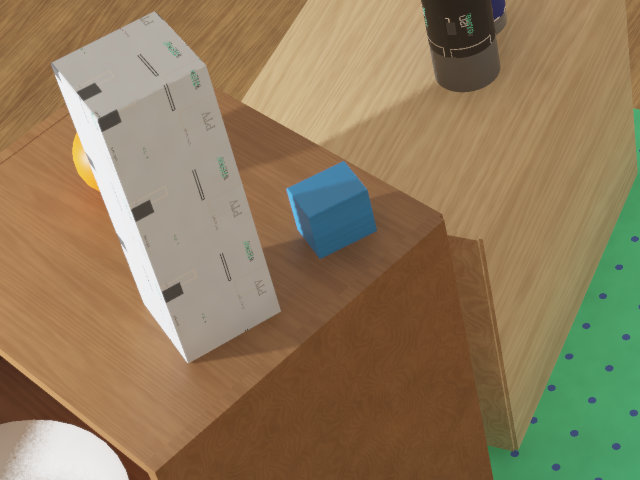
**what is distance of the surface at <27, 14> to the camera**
It's roughly 3.50 meters from the lens.

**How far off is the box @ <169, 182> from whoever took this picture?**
0.99 meters or so.

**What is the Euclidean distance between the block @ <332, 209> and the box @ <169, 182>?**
That's roughly 0.15 meters.

